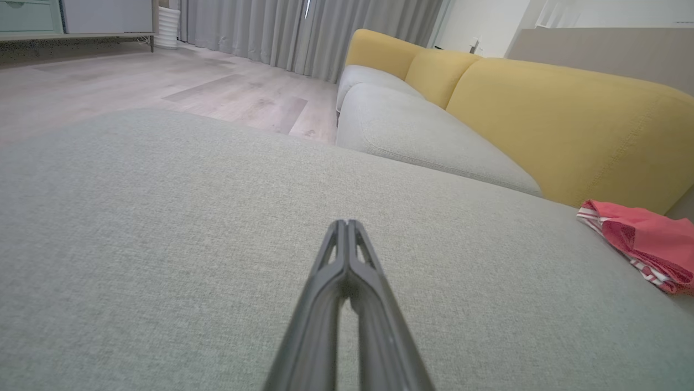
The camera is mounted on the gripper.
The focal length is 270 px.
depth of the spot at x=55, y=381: 11.5 cm
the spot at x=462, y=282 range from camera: 23.5 cm
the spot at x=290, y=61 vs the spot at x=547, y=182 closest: the spot at x=547, y=182
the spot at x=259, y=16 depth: 317.8 cm
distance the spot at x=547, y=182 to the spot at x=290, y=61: 334.2 cm
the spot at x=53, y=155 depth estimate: 25.0 cm
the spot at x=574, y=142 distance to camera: 74.2 cm
